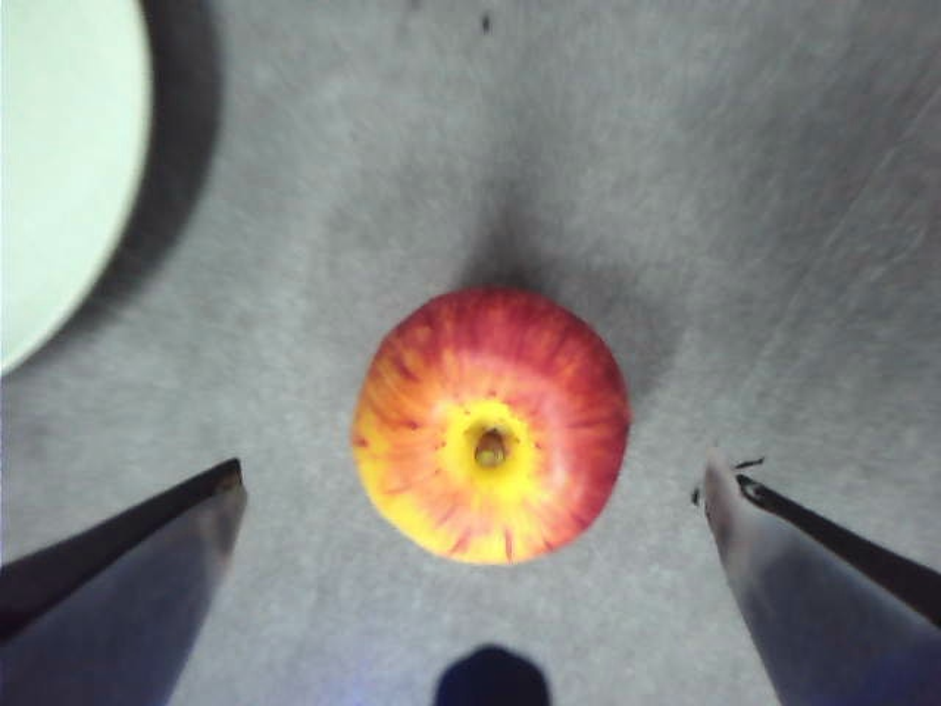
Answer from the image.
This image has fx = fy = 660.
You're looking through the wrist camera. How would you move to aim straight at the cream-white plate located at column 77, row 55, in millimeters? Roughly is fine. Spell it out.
Left: one hundred thirty-three millimetres / up: eighty-four millimetres
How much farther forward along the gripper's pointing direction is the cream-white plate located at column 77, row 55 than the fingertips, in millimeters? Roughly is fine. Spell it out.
One hundred twenty-five millimetres
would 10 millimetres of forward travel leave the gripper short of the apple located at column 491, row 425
Yes
